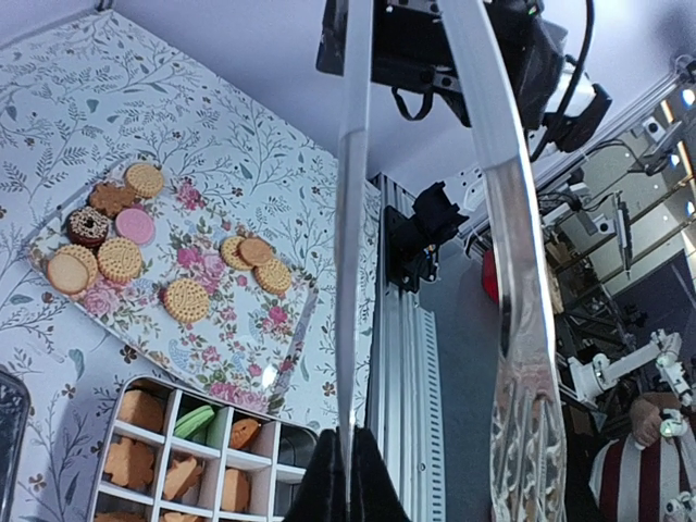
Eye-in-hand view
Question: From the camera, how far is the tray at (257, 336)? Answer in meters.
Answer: 0.391 meters

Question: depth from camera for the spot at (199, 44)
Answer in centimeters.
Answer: 60.6 centimeters

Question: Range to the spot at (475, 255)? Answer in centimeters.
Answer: 93.8 centimeters

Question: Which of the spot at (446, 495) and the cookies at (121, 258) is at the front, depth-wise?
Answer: The cookies at (121, 258)

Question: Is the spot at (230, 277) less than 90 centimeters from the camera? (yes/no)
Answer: Yes

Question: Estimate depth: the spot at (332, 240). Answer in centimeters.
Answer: 57.6 centimeters

